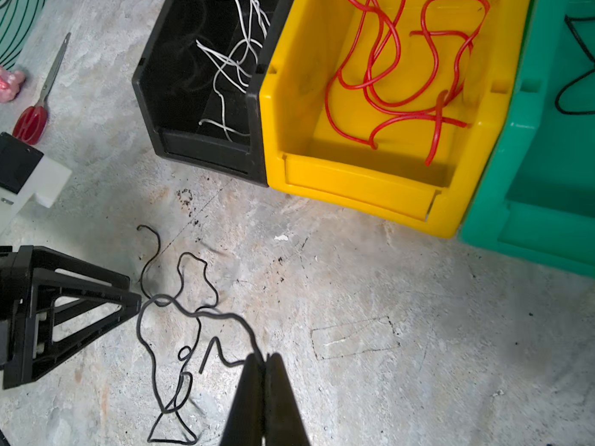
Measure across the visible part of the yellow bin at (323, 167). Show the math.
Physical span ≈ 12.3 cm
Edges: (281, 33), (509, 99)
Span in pixels = √((509 − 281)² + (99 − 33)²) = 237 px
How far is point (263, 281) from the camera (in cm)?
22.8
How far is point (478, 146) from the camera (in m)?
0.130
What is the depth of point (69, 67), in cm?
42.7
